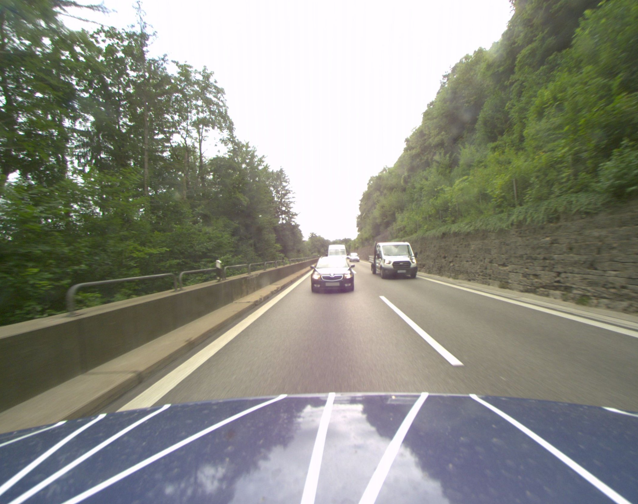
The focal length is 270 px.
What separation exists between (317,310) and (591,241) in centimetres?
741

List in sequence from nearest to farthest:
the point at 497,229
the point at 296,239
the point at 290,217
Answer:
the point at 497,229, the point at 290,217, the point at 296,239

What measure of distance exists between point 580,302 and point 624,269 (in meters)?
1.21

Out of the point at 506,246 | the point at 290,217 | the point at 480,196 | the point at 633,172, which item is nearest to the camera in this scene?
the point at 633,172

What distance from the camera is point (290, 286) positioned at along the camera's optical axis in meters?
14.4

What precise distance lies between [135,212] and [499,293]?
48.4 feet

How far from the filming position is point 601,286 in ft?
19.9

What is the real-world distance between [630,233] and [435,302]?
470 centimetres

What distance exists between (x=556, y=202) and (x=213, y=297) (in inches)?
408

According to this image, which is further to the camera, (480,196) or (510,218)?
(480,196)

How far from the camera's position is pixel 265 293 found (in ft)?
37.0

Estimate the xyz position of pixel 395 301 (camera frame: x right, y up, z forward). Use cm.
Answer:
(256, -165, 894)

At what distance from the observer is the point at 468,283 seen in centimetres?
1223

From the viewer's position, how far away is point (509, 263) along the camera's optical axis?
380 inches

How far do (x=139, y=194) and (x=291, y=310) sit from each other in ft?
48.0

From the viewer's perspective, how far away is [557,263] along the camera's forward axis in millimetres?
7512

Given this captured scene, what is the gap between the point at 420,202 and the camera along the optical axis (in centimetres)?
2787

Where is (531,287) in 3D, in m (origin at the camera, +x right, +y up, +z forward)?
(6.69, -1.12, 8.27)

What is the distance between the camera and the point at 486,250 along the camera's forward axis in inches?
449

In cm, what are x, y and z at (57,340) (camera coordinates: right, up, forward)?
(-299, -102, 329)

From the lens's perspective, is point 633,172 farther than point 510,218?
No

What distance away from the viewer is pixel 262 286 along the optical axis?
12.1m
